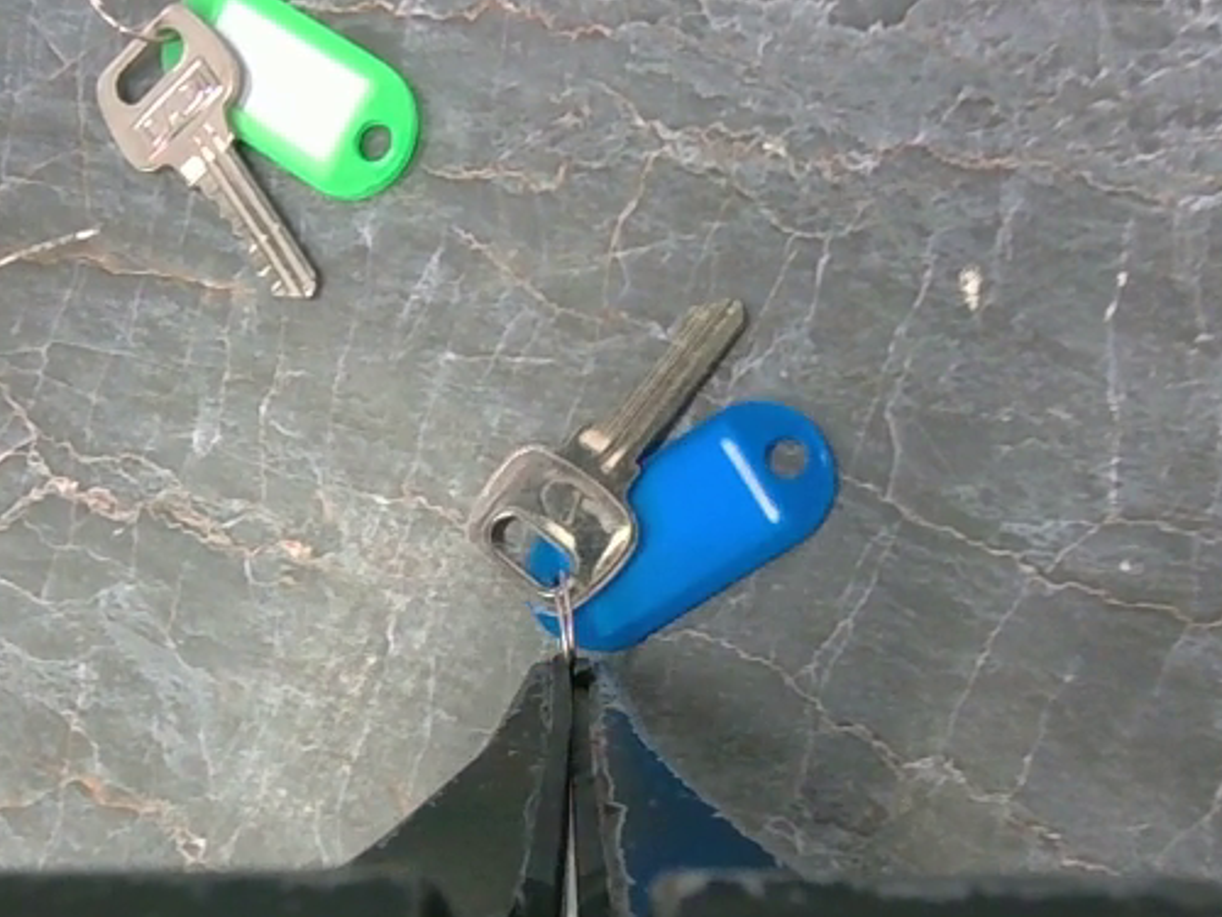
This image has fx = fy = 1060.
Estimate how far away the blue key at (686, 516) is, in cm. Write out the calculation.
True size: about 2.2 cm
Edge pixels: (649, 457), (730, 586)
Size in the image = sqrt((730 - 649)^2 + (586 - 457)^2) = 152 px
Distance = focal length * true size / size in the image = 1060 * 2.2 / 152 = 15.3 cm
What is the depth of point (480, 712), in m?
0.160
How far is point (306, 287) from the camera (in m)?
0.167
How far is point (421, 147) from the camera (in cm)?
16.6
